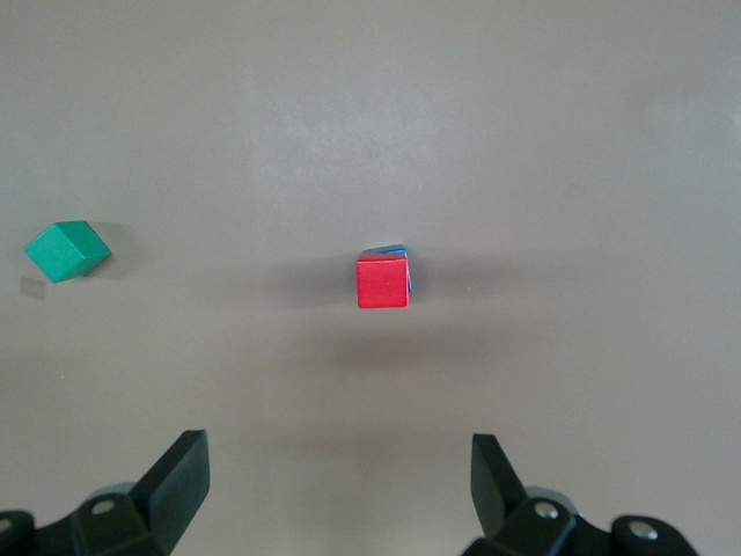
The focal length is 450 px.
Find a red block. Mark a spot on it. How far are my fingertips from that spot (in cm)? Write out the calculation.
Where the fingertips would meet: at (343, 443), depth: about 16.4 cm
Red block: at (383, 283), depth: about 42.7 cm
Forward = object depth - fingertip depth = 42.7 - 16.4 = 26.3 cm
Right of the fingertips: about 2.1 cm
Down from the fingertips: about -5.7 cm
Total distance = sqrt(forward^2 + right^2 + down^2) = sqrt(26.3^2 + 2.1^2 + (-5.7)^2) = 27.0 cm
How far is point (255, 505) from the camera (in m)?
0.591
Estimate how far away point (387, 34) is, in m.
0.484
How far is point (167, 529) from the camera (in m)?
0.122
